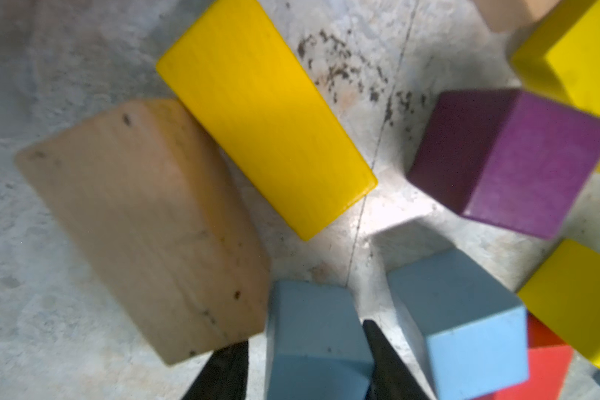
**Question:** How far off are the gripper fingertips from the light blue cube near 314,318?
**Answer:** 1.7 centimeters

